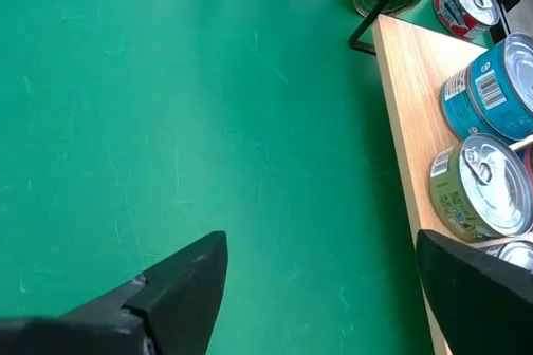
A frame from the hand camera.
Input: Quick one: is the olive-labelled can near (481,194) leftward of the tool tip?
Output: no
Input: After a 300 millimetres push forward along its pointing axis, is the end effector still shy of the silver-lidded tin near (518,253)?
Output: no
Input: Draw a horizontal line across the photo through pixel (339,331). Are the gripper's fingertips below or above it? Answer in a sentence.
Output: In the photo, the gripper's fingertips are above pixel (339,331).
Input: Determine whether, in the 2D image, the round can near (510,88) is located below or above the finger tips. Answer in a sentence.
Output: The round can near (510,88) appears above the finger tips in the 2D image.
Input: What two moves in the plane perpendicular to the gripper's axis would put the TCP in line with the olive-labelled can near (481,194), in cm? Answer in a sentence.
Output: The alignment correction needed for the olive-labelled can near (481,194) in the tool frame is 13.7 centimetres right and 4.0 centimetres down.
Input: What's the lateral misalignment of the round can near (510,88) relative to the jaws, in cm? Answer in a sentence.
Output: To be in line with the round can near (510,88), the fingertips should slide 16.3 centimetres right.
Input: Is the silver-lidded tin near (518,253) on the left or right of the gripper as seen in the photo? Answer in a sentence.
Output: The lateral correction needed for the silver-lidded tin near (518,253) is to the right.
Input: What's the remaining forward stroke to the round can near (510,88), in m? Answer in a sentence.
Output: In the gripper's forward direction, the gap from the tips to the round can near (510,88) measures 0.181 metres.
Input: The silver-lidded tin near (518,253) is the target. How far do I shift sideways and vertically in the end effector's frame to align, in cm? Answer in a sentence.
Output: Aligning the claw with the silver-lidded tin near (518,253) in the tool frame takes 16.1 centimetres right and 7.8 centimetres down.
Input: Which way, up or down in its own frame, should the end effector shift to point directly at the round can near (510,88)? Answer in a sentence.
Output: For pointing at the round can near (510,88), the required vertical shift in the tool frame is up.
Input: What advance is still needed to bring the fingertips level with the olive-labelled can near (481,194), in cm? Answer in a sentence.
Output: For the fingertips to be even with the olive-labelled can near (481,194), the arm must advance 14.5 centimetres.
